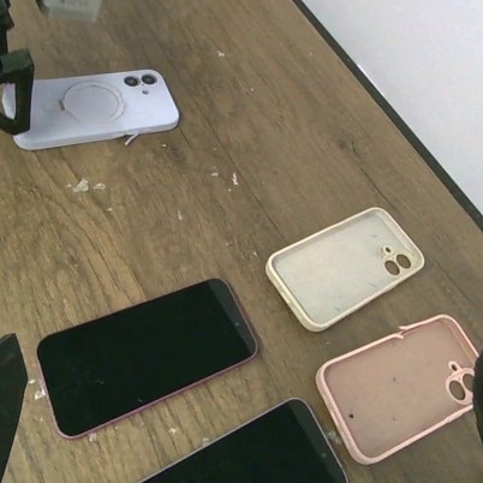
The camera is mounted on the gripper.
Input: Teleop here, how wide is the empty cream case at (346, 267) so I can set the jaws? Reply in plain English.
Output: Maybe 7.8 cm.
Input: Range to the empty pink case at (400, 383)? Reply in plain English.
Output: 37.7 cm from the camera.
Input: Camera-to-empty cream case at (346, 267) range? Reply in plain English.
Output: I'd estimate 42.5 cm.
Input: How far would I have to move to get from the empty pink case at (400, 383) to the empty cream case at (346, 267) in a straight line? Reply in plain English.
Output: Just about 10.6 cm.
